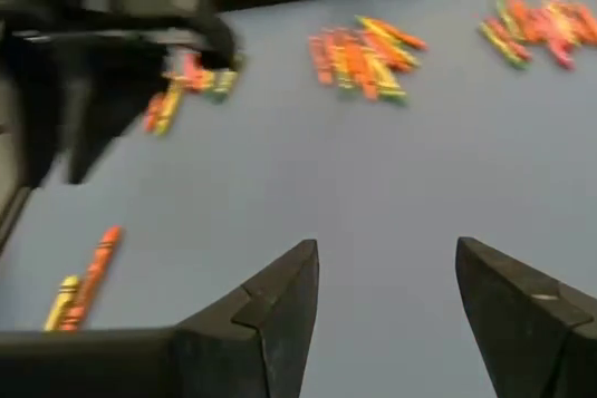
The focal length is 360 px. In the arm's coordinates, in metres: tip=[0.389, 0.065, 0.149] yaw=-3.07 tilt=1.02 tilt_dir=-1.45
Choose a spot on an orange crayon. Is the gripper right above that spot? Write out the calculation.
Orange crayon: pixel (77, 312)
Spot straight below the gripper: (390, 375)
Error right in the image ≈ -0.227 m
Error up in the image ≈ 0.044 m
Image right, in the arm's axes = (cos(yaw), sin(yaw)) = (cos(-3.07), sin(-3.07)) = (-0.997, -0.072)
Image up, in the arm's axes = (-sin(yaw), cos(yaw)) = (0.072, -0.997)
Move = error right · image right + error up · image up = -0.227 · (-0.997, -0.072) + 0.044 · (0.072, -0.997) = (0.229, -0.028) m
Goal = tip + move = (0.389, 0.065) + (0.229, -0.028) = (0.618, 0.037) m
Length of the move = √(0.229² + (-0.028)²) = 0.231 m
Lined up (within 0.02 m)? 0.231 ≥ 0.02, so no
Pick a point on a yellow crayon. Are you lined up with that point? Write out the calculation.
Yellow crayon: pixel (161, 129)
Spot straight below the gripper: (390, 375)
Error right in the image ≈ -0.220 m
Error up in the image ≈ 0.232 m
Image right, in the arm's axes = (cos(yaw), sin(yaw)) = (cos(-3.07), sin(-3.07)) = (-0.997, -0.072)
Image up, in the arm's axes = (-sin(yaw), cos(yaw)) = (0.072, -0.997)
Move = error right · image right + error up · image up = -0.220 · (-0.997, -0.072) + 0.232 · (0.072, -0.997) = (0.236, -0.215) m
Goal = tip + move = (0.389, 0.065) + (0.236, -0.215) = (0.625, -0.150) m
Length of the move = √(0.236² + (-0.215)²) = 0.319 m
Lined up (within 0.02 m)? 0.319 ≥ 0.02, so no
